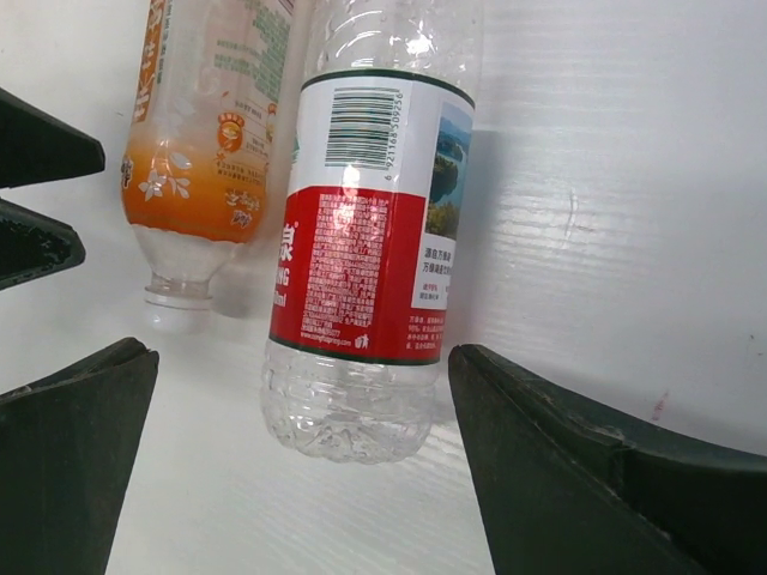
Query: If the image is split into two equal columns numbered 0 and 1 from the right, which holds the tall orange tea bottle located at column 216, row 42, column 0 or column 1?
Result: column 1
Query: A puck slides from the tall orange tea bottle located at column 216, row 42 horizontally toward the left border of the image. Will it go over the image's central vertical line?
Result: no
